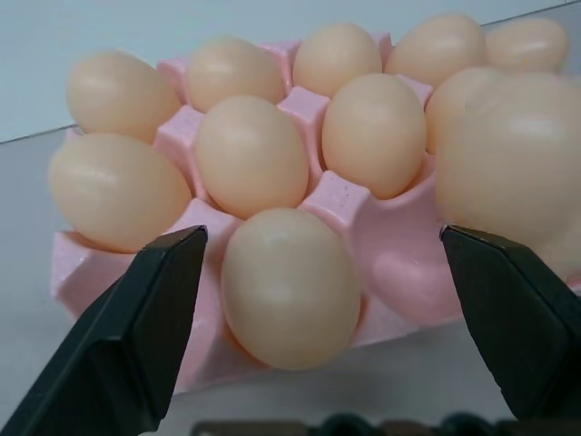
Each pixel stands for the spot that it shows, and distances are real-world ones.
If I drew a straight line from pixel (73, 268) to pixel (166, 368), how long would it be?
2.0in

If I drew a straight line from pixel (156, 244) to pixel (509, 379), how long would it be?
3.2in

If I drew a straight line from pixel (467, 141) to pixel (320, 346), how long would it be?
2.5in

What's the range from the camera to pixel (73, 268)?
4.0in

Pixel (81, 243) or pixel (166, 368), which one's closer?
Pixel (166, 368)

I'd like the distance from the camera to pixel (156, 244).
3.2in

